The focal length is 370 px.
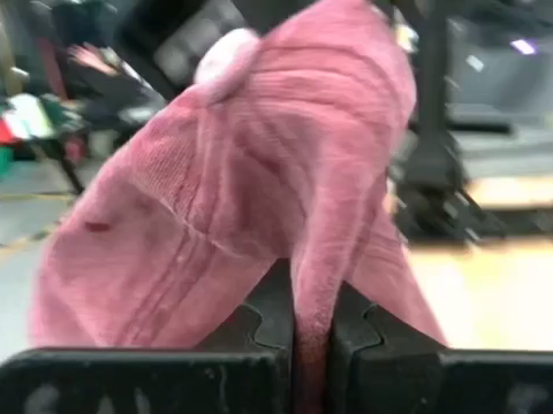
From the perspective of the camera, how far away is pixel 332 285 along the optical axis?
0.08 meters

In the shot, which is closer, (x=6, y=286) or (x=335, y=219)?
(x=335, y=219)

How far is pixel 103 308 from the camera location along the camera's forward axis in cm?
11.8

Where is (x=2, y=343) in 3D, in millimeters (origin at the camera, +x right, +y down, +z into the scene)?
(-1442, 719, 1887)

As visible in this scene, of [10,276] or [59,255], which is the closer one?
[59,255]

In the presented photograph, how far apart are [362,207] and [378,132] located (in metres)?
0.02

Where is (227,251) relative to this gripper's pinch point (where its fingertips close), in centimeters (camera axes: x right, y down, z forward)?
(-2.1, -0.7, 0.4)

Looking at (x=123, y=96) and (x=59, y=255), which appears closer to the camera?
(x=59, y=255)

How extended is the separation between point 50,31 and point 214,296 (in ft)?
12.63

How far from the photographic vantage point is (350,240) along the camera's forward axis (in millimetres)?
87

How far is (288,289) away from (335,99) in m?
0.05

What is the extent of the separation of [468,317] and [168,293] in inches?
19.40

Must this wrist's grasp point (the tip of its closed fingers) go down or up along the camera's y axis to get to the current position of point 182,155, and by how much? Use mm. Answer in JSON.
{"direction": "up", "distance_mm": 35}

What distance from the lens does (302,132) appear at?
96 millimetres

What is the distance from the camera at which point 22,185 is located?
151.04 inches

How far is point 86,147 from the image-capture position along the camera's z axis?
146.93 inches

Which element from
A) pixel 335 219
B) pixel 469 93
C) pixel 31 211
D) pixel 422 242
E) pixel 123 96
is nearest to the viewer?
pixel 335 219

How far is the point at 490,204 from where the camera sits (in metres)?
0.66

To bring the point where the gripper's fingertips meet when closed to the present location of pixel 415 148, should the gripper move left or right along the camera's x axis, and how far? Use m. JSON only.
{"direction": "right", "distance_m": 0.200}

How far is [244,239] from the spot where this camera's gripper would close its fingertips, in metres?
0.02

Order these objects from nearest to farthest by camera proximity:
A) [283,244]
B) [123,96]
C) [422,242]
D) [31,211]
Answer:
[283,244], [422,242], [123,96], [31,211]

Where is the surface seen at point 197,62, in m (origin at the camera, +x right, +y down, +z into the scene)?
(-0.037, -0.068, 0.174)

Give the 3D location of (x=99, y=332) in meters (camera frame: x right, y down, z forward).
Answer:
(-0.057, 0.040, 0.116)

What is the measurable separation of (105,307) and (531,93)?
1.03 m

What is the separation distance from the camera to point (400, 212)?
2.168 feet

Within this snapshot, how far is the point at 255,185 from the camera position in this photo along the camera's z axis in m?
0.11
